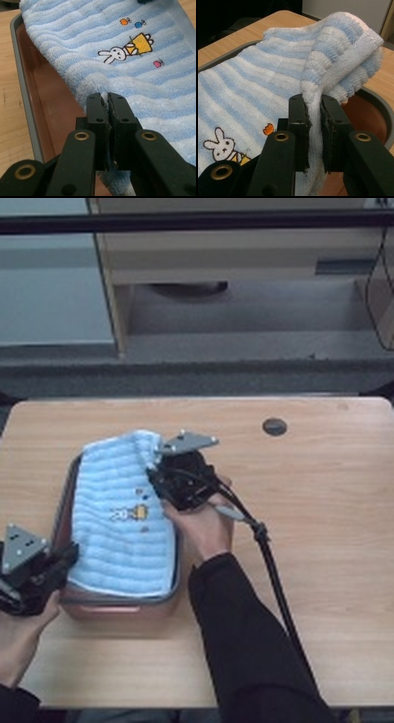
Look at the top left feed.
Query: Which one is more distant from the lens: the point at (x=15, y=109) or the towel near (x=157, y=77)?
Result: point at (x=15, y=109)
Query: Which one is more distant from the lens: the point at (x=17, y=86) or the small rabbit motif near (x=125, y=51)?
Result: point at (x=17, y=86)
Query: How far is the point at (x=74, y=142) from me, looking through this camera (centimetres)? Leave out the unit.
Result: 6.7
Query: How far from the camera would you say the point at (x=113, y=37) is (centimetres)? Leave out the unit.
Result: 19.3
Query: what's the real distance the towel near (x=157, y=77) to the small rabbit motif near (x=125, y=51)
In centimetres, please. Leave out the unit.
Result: 4.3
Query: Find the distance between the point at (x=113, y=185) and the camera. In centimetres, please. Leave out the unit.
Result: 8.9
